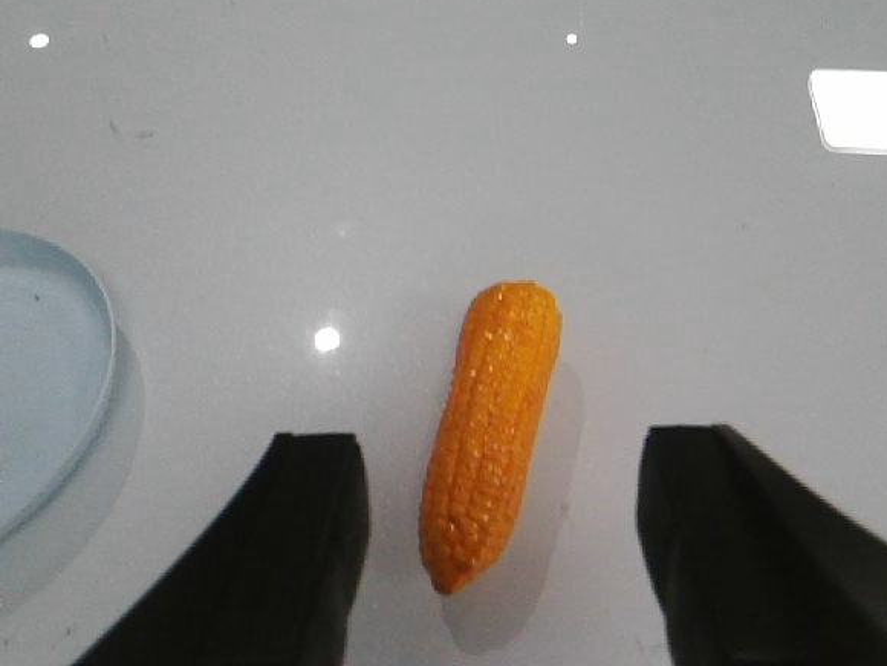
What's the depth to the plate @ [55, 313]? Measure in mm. around 382 millimetres
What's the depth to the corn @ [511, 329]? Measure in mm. around 319 millimetres
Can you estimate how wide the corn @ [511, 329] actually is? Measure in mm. around 38 millimetres
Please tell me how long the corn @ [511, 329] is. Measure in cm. around 13.1 centimetres
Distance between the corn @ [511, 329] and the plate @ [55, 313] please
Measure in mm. around 235 millimetres
